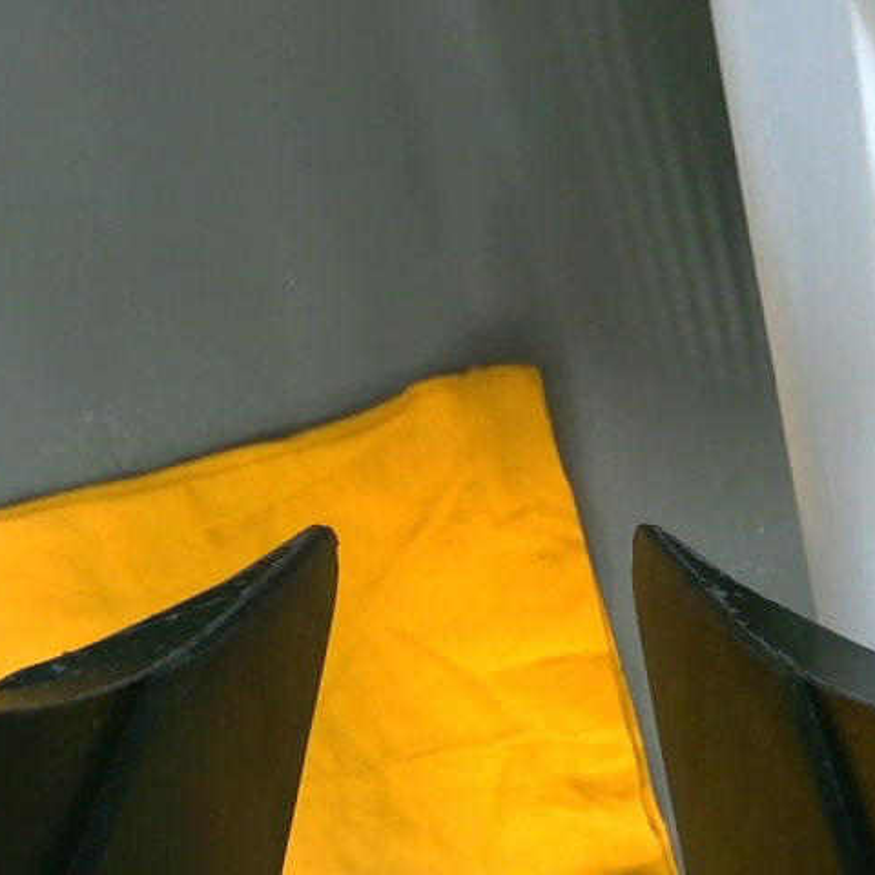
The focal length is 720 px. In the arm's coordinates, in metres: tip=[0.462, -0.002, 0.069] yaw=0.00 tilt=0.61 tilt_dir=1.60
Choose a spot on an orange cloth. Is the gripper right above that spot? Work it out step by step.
Orange cloth: at (474, 748)
Where the gripper would land: (488, 477)
Error right in the picture ~ -0.003 m
Error up in the picture ~ -0.090 m
Picture right, in the arm's axes = (cos(yaw), sin(yaw)) = (cos(0.00), sin(0.00)) = (1.000, 0.000)
Picture up, in the arm's axes = (-sin(yaw), cos(yaw)) = (0.000, 1.000)
Move = error right * picture right + error up * picture up = -0.003 * (1.000, 0.000) + (-0.090) * (0.000, 1.000) = (-0.003, -0.090) m
Goal = tip + move = (0.462, -0.002) + (-0.003, -0.090) = (0.459, -0.092) m
Length of the move = sqrt((-0.003)**2 + (-0.090)**2) = 0.090 m
Lined up (within 0.02 m)? 0.090 >= 0.02, so no
